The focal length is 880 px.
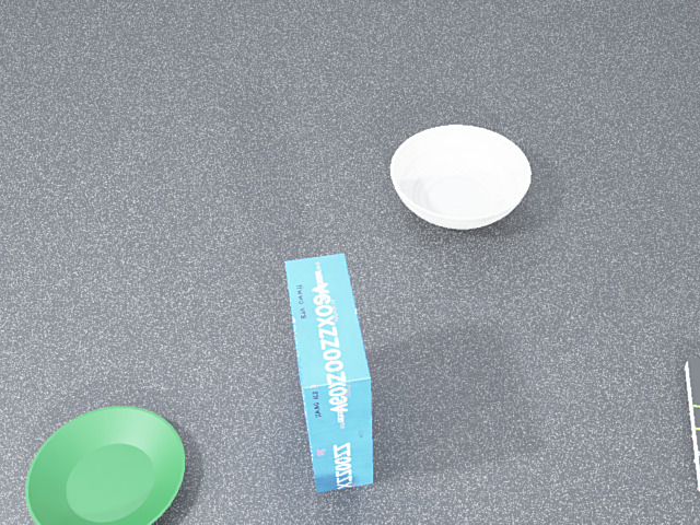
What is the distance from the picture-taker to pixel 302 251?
3.999 ft

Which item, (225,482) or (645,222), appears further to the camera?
(645,222)

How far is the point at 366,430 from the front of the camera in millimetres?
893

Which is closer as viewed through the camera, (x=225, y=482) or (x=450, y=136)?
(x=225, y=482)

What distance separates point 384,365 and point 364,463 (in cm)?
17.0

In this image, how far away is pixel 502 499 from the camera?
95.9 centimetres

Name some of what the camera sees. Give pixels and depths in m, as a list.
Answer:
- bowl [459,176]: 1.303 m
- plate [106,469]: 0.998 m
- box [331,372]: 0.831 m

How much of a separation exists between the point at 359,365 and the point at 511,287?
15.47 inches

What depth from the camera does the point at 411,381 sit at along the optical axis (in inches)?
42.05

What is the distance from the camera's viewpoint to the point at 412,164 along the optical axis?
4.225 feet

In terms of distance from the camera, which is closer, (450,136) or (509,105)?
(450,136)

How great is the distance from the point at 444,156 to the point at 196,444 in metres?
0.564

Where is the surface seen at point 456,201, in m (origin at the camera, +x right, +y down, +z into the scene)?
(0.155, -0.088, 1.270)

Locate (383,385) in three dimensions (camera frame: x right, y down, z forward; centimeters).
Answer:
(4.0, 14.9, 106.5)

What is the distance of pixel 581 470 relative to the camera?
3.211 ft

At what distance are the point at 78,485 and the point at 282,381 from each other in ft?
0.841

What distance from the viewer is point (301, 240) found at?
1.233 meters

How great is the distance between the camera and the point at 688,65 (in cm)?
148.5
